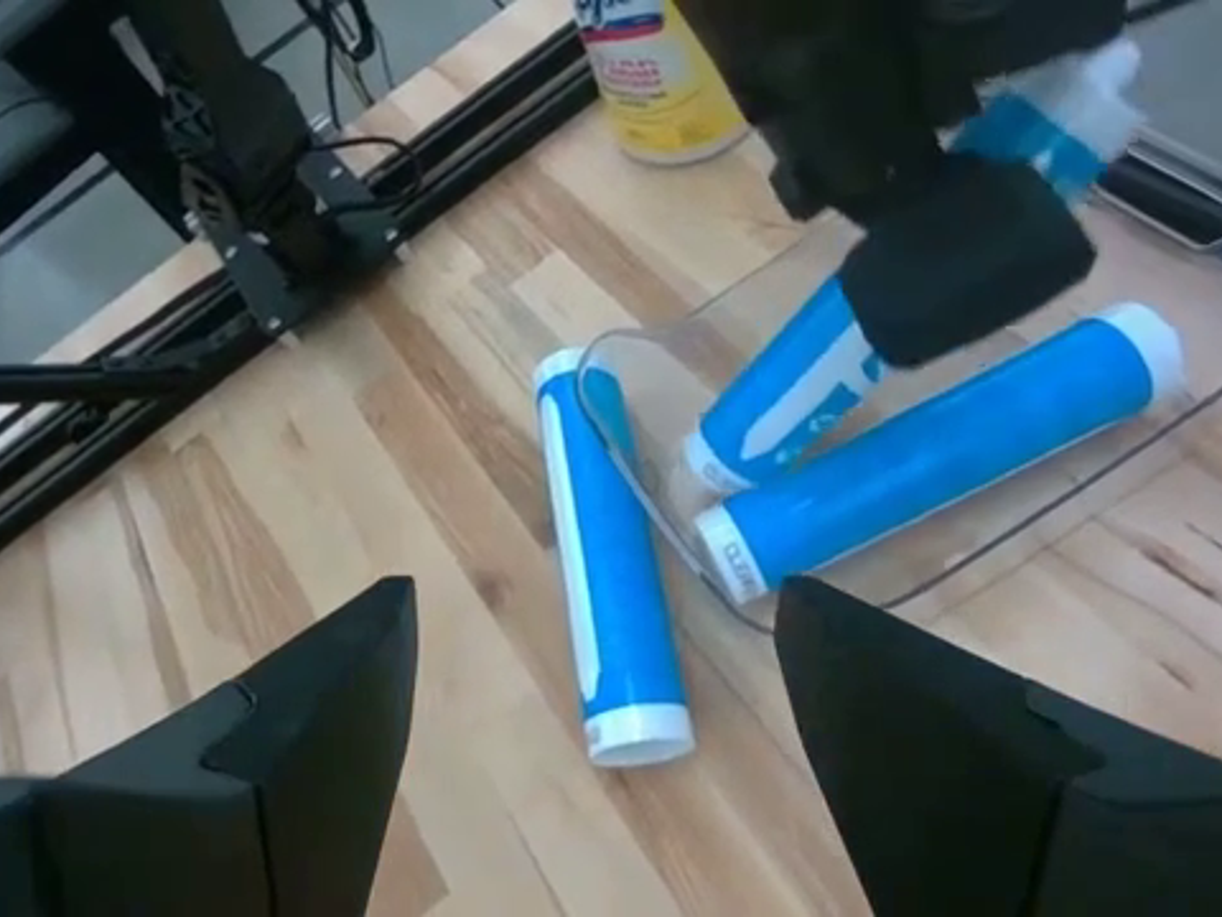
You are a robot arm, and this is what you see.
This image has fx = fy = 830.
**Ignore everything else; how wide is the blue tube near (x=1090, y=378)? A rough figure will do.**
~45 millimetres.

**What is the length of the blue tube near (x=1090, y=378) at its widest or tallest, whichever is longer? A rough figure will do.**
~221 millimetres.

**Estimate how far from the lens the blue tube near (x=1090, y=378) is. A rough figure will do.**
~356 millimetres.

